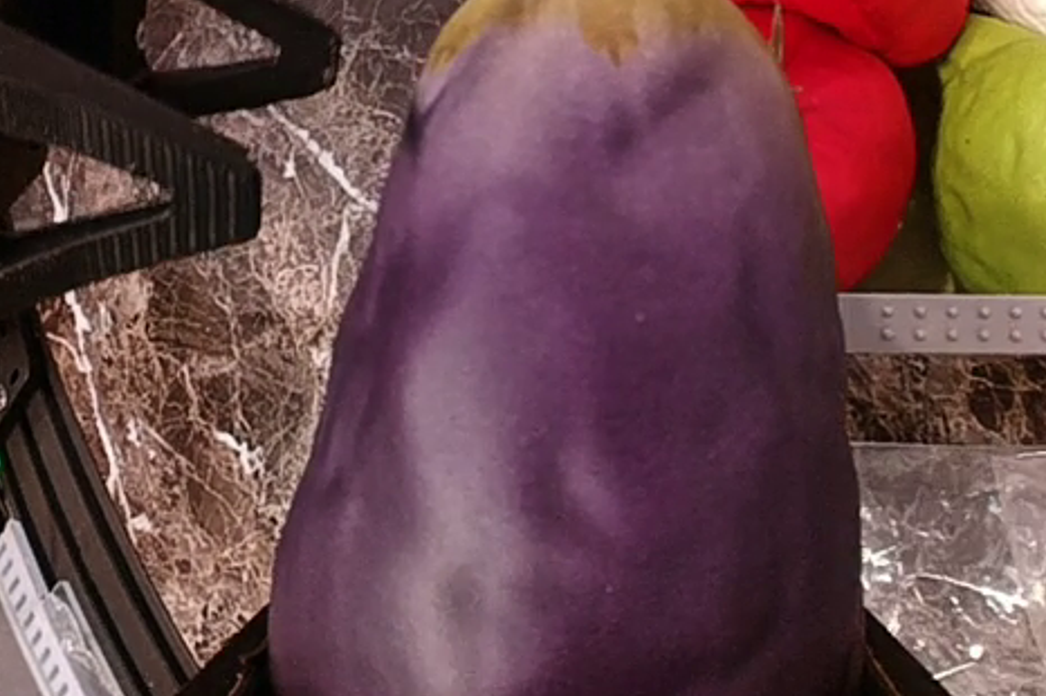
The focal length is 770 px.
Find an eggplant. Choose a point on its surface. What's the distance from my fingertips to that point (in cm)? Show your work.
Where the fingertips would meet: pixel (565, 652), depth ≈ 9.4 cm
Eggplant: pixel (566, 564), depth ≈ 5.7 cm
Ahead = object depth − fingertip depth = 5.7 − 9.4 = -3.7 cm
Right of the fingertips ≈ 0.0 cm
Down from the fingertips ≈ -2.8 cm
Straight-line distance = √(ahead² + right² + down²) = √((-3.7)² + 0.0² + (-2.8)²) = 4.6 cm
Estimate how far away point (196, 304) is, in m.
0.308
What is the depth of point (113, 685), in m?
0.281
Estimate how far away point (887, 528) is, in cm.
20.0
